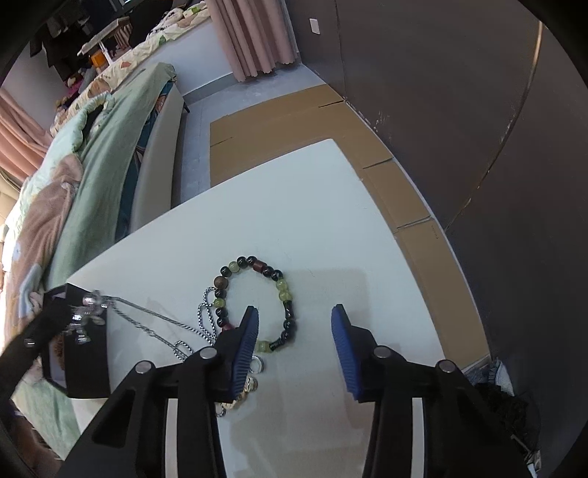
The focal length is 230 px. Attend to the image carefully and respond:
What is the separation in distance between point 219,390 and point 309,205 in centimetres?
14.2

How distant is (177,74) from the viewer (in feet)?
3.30

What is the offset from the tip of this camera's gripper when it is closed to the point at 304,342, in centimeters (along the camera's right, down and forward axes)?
(0.6, 2.2, 0.7)

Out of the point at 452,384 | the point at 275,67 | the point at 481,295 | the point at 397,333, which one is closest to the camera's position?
the point at 452,384

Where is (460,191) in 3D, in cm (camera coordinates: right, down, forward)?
(42.1, -15.2, 44.1)

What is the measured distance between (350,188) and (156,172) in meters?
0.75

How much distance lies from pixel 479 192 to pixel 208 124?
50.50 inches

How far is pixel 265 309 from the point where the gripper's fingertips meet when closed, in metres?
0.03

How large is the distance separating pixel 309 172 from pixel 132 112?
0.81 metres

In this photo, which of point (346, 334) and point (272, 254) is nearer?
point (346, 334)

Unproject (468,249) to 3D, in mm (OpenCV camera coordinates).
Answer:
(470, -6, 474)

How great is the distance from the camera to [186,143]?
3.393 ft

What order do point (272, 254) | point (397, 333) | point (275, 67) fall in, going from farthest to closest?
point (275, 67), point (272, 254), point (397, 333)

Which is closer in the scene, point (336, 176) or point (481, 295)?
point (336, 176)

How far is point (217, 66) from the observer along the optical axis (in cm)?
107.6

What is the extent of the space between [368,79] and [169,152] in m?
0.84

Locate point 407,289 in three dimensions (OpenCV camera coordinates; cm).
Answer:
(7.3, 2.5, 13.1)

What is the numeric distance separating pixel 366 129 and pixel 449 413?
3.157 ft

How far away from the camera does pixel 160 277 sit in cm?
18.2

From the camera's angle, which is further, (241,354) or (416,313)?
(416,313)

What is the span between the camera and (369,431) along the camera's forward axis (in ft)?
0.34

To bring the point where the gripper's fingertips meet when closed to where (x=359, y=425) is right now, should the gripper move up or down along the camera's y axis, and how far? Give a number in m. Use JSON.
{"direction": "down", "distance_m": 0.073}

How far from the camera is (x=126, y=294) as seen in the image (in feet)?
0.61

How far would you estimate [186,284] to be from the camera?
17.3 cm

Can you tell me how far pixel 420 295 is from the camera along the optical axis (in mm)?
127

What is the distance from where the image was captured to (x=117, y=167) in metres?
0.45

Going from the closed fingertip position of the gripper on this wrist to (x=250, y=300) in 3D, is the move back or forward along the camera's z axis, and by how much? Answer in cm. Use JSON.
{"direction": "forward", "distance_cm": 2.6}
